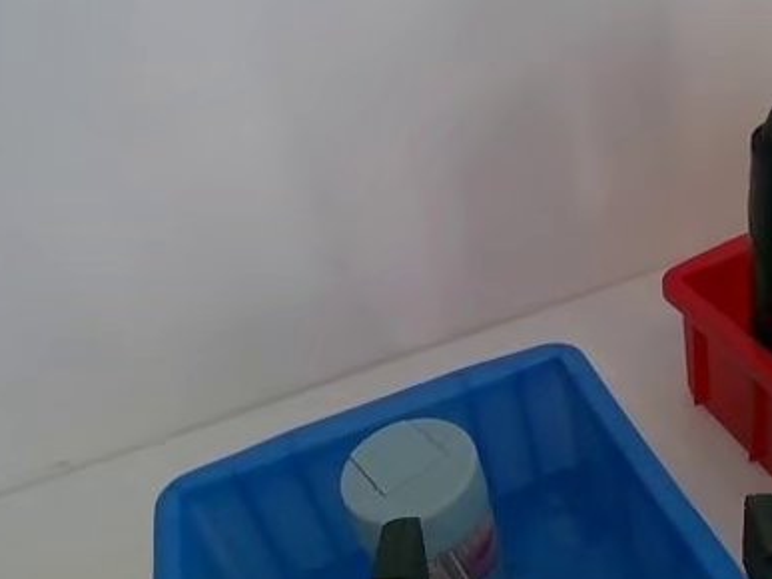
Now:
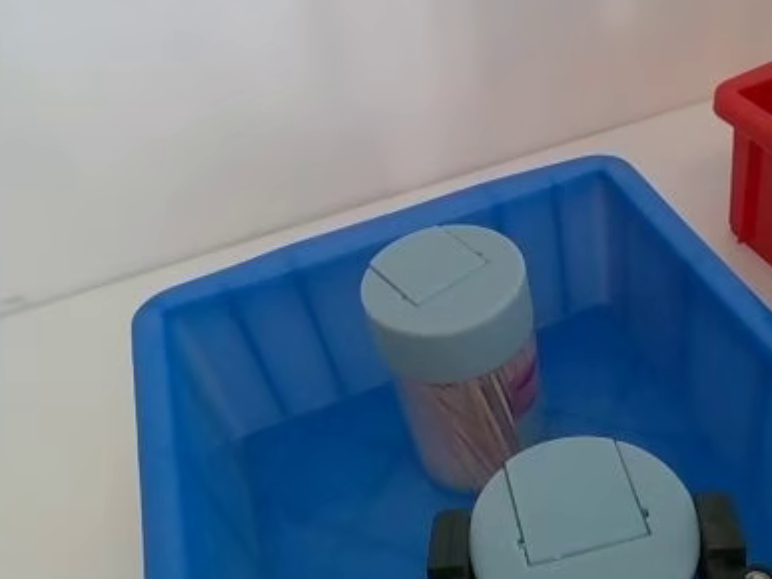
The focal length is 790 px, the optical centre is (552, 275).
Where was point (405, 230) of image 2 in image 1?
[385, 420]
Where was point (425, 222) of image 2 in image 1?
[403, 411]
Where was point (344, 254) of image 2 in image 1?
[333, 439]
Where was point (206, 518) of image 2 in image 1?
out of view
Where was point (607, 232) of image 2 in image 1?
[566, 408]
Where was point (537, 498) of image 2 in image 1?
out of view
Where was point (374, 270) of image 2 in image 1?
[353, 461]
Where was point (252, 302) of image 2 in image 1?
[256, 481]
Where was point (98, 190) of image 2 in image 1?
[136, 369]
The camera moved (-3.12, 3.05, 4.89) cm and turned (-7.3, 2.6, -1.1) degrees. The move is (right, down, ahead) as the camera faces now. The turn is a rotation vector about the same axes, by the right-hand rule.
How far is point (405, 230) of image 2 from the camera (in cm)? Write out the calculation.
In image 1: (385, 420)
Lens distortion: small
With the camera's turn undone = (385, 420) rotated by (7.3, -2.6, 1.1) degrees = (348, 315)
Parallax in y = 315 - 230 = 85 px
Pixels from centre = 315 - 275 = 40 px
Depth = (focal length * move down - pixels from centre * move ahead) / parallax = (790 * 3.05 - 40 * 4.89) / 85 = (2409.5 - 195.6) / 85 = 2213.9 / 85 = 26.0 cm
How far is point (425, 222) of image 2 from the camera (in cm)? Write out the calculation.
In image 1: (403, 411)
Lens distortion: small
With the camera's turn undone = (403, 411) rotated by (7.3, -2.6, 1.1) degrees = (366, 307)
Parallax in y = 307 - 222 = 85 px
Pixels from centre = 307 - 275 = 32 px
Depth = (focal length * move down - pixels from centre * move ahead) / parallax = (790 * 3.05 - 32 * 4.89) / 85 = (2409.5 - 156.48) / 85 = 2253.02 / 85 = 26.5 cm
